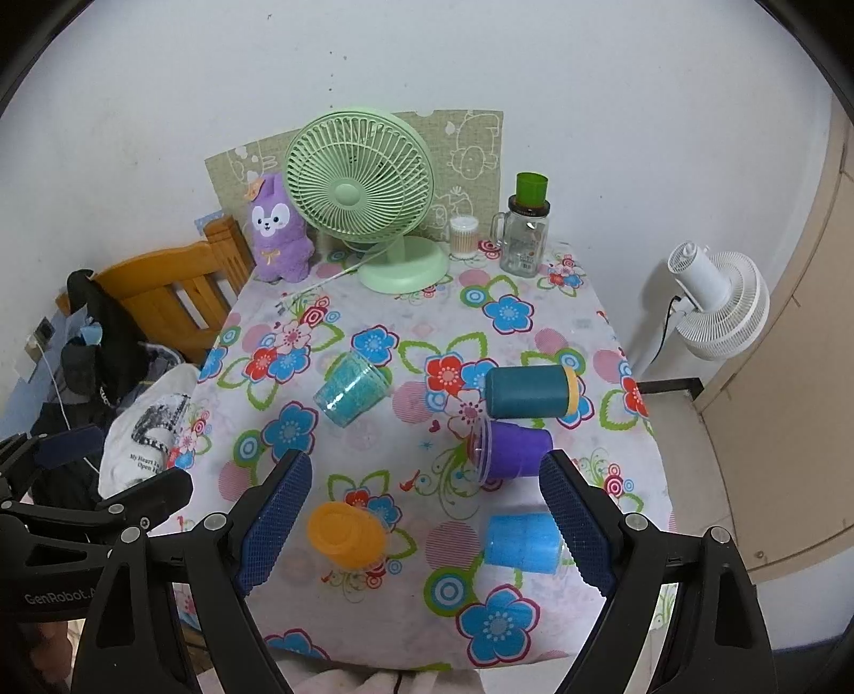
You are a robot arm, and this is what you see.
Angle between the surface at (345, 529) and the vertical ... 89 deg
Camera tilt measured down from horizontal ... 49 deg
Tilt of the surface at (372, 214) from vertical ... 14 deg
